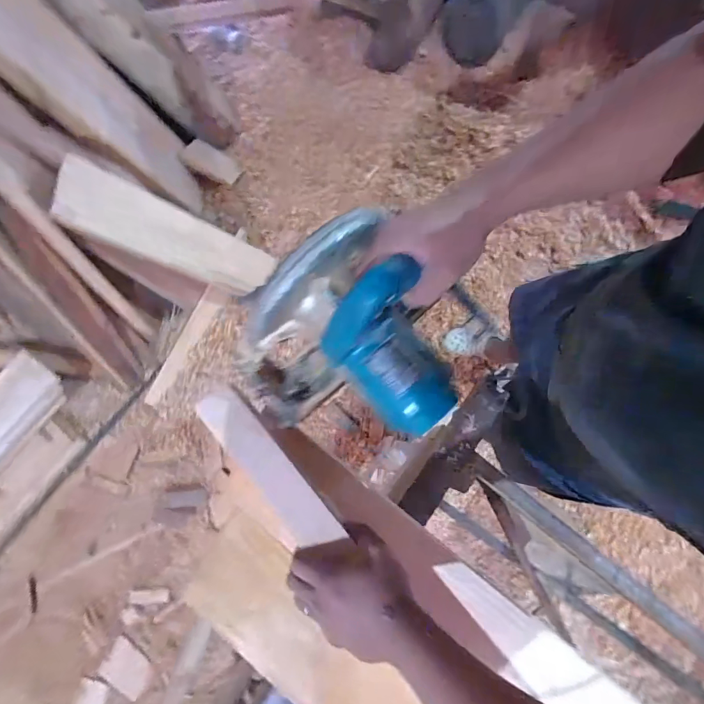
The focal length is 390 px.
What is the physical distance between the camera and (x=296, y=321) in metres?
0.416

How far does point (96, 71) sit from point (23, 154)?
37.9cm

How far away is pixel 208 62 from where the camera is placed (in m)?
1.597

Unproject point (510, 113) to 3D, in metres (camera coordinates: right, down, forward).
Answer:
(0.538, -0.812, 1.330)

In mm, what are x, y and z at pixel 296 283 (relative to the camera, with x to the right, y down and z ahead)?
(-52, -64, 364)

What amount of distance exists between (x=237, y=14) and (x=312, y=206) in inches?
35.39

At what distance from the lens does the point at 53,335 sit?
4.149 feet

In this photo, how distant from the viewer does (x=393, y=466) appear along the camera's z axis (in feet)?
1.774

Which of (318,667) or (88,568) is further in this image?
(88,568)

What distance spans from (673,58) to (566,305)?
31.1cm

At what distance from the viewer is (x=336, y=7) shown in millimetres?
1518

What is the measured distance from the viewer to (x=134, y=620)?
1.226 metres

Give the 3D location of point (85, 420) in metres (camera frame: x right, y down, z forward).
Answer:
(-0.960, 0.247, 1.391)

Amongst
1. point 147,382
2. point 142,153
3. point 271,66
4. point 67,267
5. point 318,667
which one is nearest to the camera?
point 318,667

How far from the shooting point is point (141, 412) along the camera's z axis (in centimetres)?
137.4

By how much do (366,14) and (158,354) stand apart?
1533 mm

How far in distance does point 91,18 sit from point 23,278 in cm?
73.8

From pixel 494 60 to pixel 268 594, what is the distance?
159.1cm

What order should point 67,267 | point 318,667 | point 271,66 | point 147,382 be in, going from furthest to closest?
point 271,66 → point 147,382 → point 67,267 → point 318,667

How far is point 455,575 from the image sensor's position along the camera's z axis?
477mm

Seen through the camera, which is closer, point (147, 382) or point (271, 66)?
point (147, 382)

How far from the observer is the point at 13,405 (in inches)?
47.62

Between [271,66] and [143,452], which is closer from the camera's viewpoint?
[143,452]
